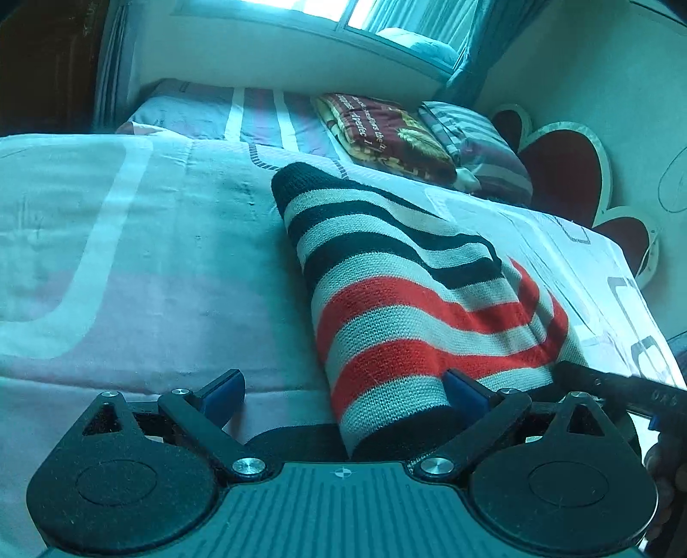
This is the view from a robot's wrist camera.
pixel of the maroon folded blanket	x=387, y=133
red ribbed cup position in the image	No red ribbed cup in view
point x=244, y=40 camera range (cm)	111
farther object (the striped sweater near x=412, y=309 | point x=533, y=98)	point x=533, y=98
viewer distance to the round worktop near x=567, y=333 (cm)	No round worktop in view
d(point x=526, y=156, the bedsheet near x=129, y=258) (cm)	194
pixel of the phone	Phone not found
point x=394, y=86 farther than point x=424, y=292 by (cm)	135
